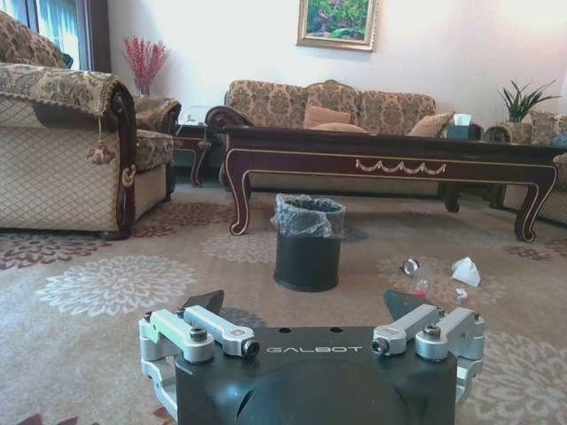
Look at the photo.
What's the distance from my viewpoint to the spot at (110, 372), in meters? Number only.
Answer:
0.707
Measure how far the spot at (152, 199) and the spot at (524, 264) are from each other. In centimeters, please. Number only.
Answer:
184.9
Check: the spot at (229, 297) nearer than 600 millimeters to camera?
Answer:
no
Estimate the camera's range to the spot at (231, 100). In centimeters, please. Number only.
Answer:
329.3
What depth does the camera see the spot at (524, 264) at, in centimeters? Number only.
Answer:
150.6
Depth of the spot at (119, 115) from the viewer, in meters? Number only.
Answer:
1.380
